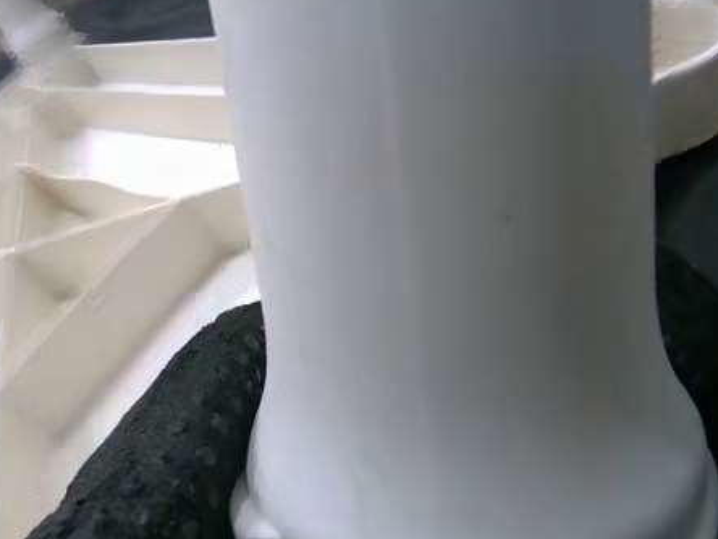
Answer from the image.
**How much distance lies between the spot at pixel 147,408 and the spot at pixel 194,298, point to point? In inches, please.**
I get 8.8in.

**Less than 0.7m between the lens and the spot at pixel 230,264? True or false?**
true

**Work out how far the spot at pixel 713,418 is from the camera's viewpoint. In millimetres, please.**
Approximately 62mm.

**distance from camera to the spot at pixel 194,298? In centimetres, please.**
Close to 28.5cm.

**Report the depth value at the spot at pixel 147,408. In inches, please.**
2.6in from the camera.

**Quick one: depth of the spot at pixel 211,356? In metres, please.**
Roughly 0.073m from the viewpoint.

